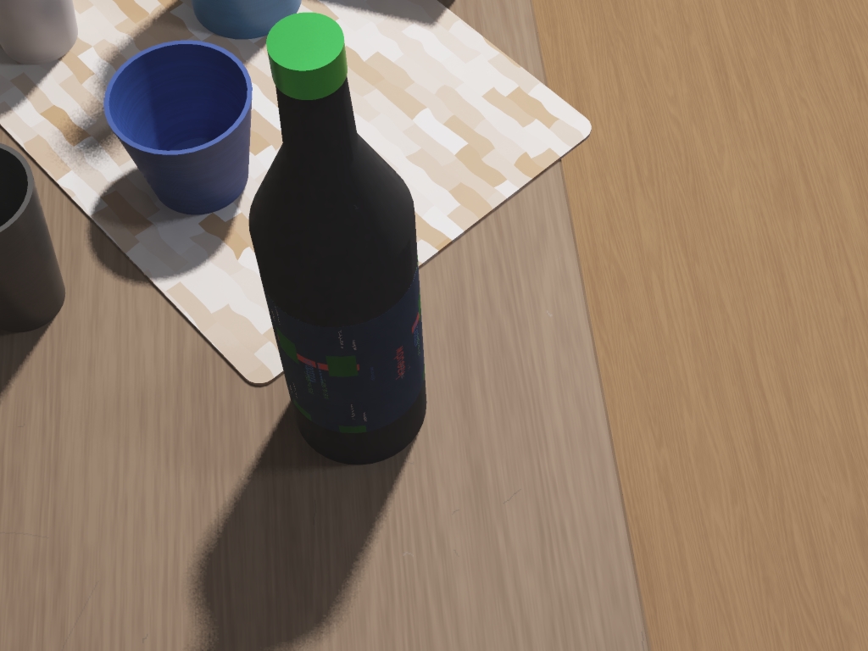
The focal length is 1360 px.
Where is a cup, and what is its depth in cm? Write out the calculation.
Pixel: (182, 116)
Opposite edges: (145, 49), (241, 191)
Size in pixels = √((241 - 145)² + (191 - 49)²) = 171 px
Physical size ≈ 10.2 cm
Depth = focal length × physical size / size in pixels = 1360 × 10.2 / 171 = 81.1 cm
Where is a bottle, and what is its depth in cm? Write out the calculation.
Pixel: (337, 258)
Opposite edges: (256, 257), (414, 219)
Size in pixels = √((414 - 256)² + (257 - 219)²) = 163 px
Physical size ≈ 7.3 cm
Depth = focal length × physical size / size in pixels = 1360 × 7.3 / 163 = 60.9 cm
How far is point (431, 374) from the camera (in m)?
0.790
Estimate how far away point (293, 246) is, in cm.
59.4
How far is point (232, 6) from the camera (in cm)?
89.7
